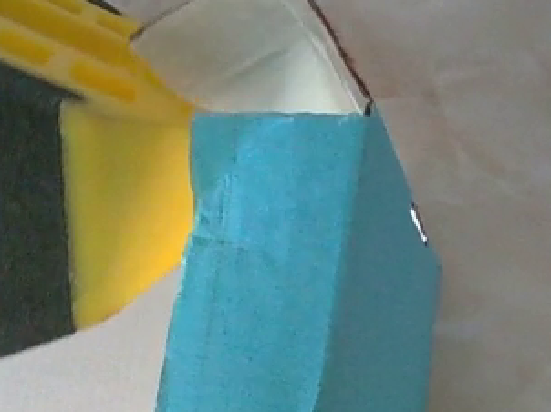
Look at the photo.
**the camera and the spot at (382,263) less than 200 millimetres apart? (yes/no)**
Yes.

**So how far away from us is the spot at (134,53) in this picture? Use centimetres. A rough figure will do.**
13 centimetres.

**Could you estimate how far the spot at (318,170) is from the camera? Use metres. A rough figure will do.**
0.10 metres.

